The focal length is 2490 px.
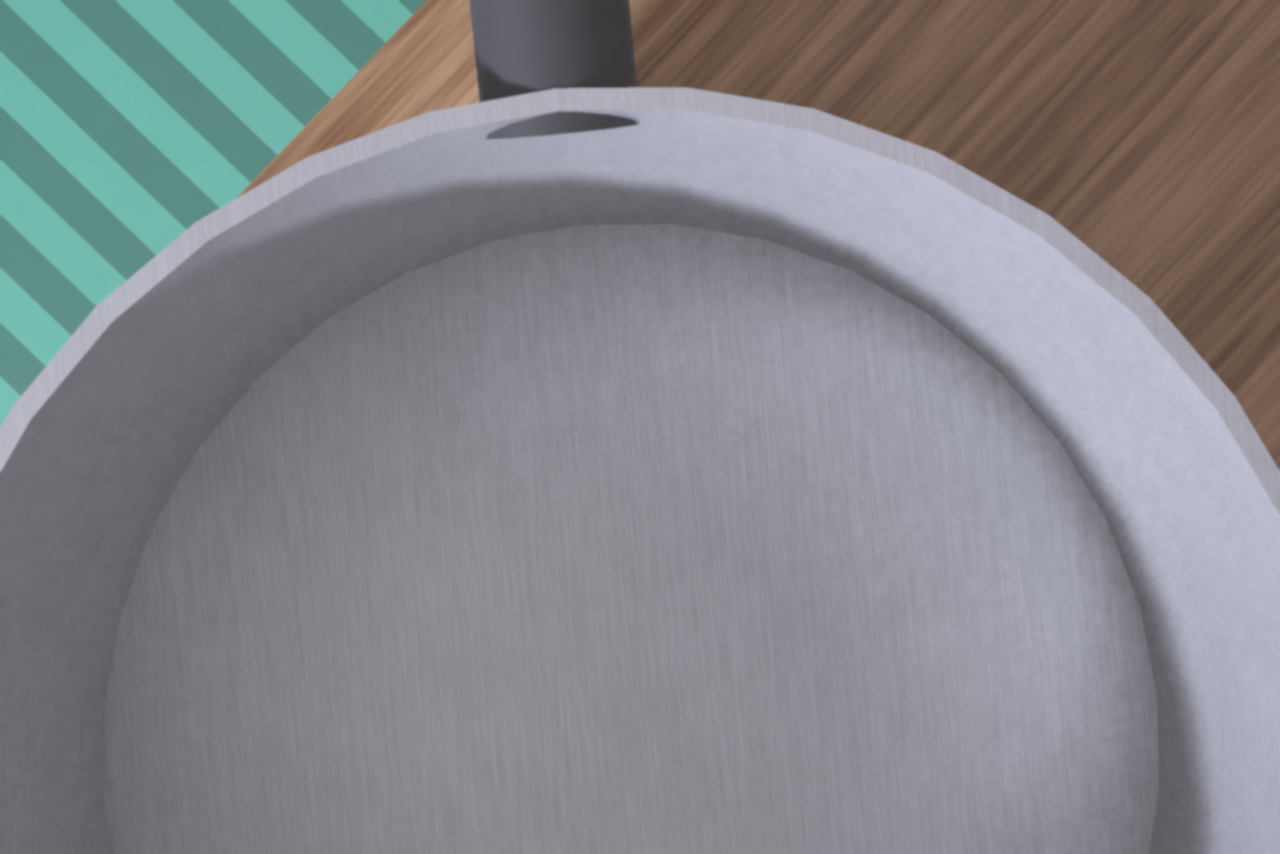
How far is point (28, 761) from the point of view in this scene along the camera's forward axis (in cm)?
39.4

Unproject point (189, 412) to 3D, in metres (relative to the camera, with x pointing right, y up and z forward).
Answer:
(-0.075, 0.002, 0.417)

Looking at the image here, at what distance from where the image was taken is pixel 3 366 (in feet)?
4.574

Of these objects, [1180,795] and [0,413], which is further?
[0,413]

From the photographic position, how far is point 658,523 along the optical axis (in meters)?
0.444

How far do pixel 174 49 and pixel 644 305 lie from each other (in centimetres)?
100.8

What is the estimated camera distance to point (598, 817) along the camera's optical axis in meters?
0.443

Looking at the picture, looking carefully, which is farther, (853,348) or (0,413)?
(0,413)

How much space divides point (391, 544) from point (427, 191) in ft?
0.296

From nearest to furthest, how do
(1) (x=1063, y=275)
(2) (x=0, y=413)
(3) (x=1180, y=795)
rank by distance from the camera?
1. (1) (x=1063, y=275)
2. (3) (x=1180, y=795)
3. (2) (x=0, y=413)

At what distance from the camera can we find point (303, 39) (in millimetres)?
1400

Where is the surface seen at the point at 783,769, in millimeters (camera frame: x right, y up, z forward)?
(25, -61, 443)

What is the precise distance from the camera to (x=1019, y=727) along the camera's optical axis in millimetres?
443

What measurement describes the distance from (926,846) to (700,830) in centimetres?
4.0

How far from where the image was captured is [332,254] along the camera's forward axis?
0.392 m

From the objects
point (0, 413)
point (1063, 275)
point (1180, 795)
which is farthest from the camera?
point (0, 413)

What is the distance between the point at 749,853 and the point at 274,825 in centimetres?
8.5

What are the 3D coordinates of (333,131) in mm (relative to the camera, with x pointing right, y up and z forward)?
(-55, 53, 451)

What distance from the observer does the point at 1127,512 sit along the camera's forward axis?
42.4 cm

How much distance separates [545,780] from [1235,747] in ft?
0.402

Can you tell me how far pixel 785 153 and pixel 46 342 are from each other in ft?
3.600

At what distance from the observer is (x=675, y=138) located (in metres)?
0.357

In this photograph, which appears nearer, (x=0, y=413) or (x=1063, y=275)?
(x=1063, y=275)
